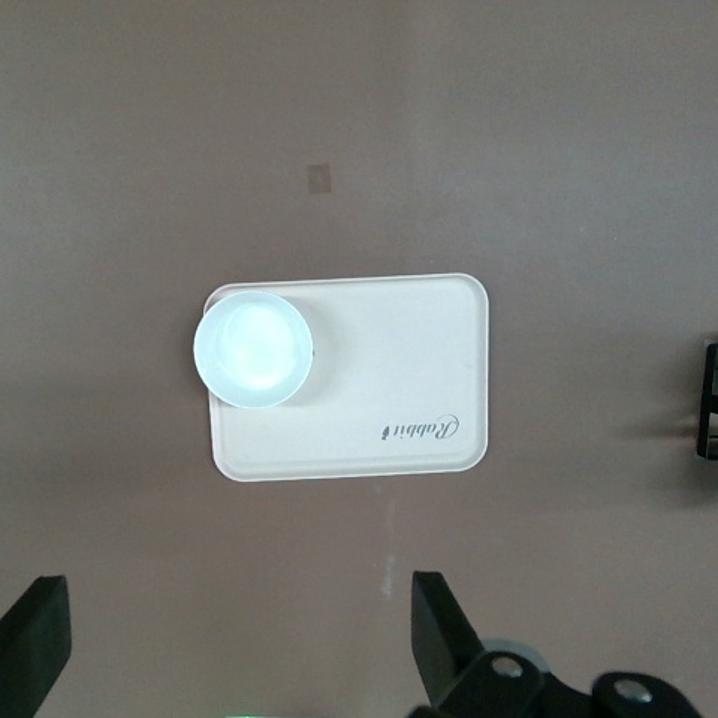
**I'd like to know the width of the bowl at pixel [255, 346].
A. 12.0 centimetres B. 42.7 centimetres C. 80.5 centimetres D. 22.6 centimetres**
A

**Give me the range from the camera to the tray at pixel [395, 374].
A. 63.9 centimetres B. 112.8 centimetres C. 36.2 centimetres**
A

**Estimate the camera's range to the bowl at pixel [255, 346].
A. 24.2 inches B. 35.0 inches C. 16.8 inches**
A

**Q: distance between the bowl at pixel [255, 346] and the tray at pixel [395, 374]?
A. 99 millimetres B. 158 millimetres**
B

